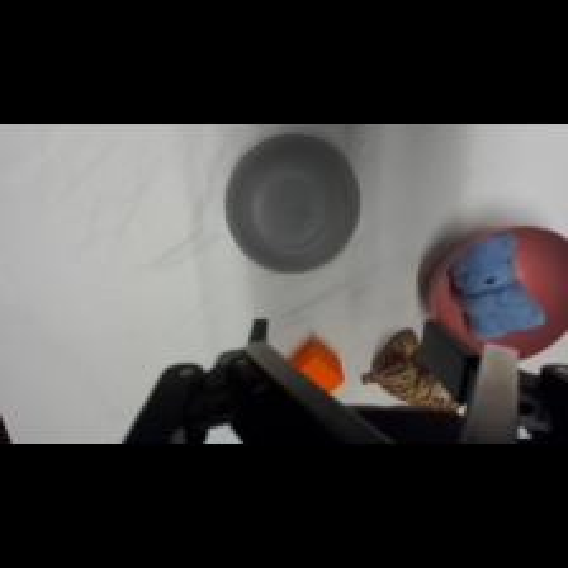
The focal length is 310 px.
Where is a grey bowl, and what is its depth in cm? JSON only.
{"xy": [292, 206], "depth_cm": 34.6}
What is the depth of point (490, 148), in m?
0.376
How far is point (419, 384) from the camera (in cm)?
43.1
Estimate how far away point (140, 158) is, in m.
0.387
